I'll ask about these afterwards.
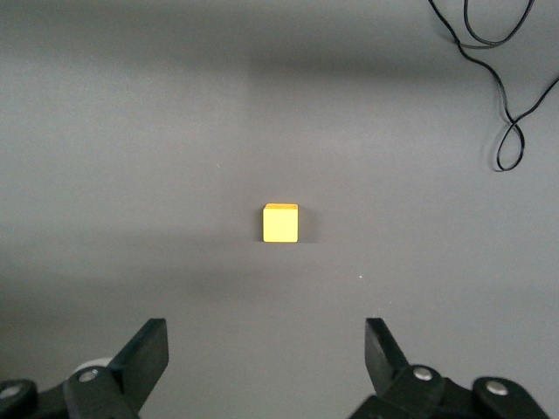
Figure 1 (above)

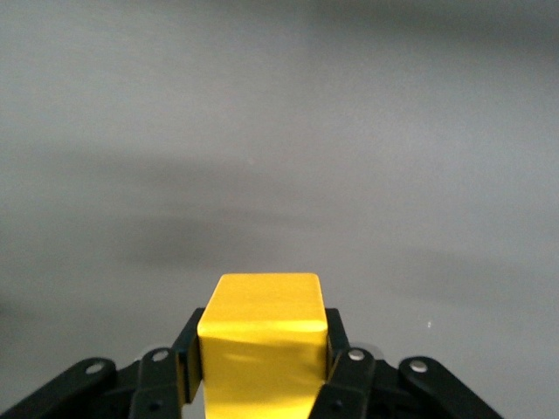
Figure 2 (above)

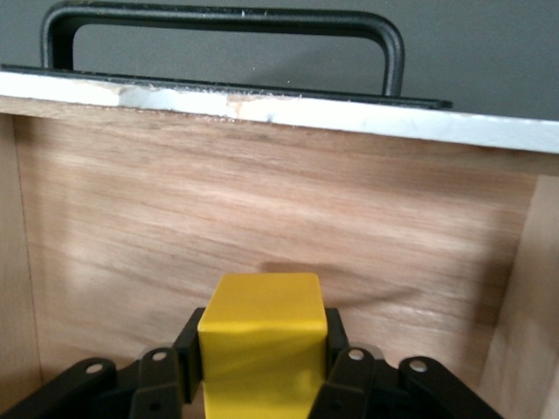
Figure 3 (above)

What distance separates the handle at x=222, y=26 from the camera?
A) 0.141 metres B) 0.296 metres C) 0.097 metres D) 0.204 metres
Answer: A
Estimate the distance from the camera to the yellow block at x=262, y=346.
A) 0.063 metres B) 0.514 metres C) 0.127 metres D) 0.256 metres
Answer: C
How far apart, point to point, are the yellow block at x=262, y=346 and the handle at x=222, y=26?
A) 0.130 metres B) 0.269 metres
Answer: A
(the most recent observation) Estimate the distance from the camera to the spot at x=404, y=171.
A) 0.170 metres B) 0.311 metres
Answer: A
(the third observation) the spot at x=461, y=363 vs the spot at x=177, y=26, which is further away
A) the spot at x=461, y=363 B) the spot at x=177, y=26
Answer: A
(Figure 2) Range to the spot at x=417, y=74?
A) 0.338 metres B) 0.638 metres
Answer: A
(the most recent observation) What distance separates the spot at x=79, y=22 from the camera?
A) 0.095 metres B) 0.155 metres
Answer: B
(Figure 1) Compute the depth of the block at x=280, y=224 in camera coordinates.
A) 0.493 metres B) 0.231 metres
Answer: A
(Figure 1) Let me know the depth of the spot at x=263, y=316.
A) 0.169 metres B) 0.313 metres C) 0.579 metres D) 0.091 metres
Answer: C
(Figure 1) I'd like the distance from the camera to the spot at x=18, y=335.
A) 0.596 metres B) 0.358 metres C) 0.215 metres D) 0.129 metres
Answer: A
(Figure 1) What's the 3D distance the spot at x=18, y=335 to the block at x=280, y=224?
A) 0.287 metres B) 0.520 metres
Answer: B
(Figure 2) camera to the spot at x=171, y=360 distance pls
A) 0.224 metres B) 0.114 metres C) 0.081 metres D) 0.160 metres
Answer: B
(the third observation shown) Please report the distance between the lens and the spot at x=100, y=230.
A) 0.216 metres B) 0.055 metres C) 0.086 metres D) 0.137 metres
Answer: A
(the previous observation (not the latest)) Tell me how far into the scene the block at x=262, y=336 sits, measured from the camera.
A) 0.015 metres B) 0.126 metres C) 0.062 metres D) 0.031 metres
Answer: B
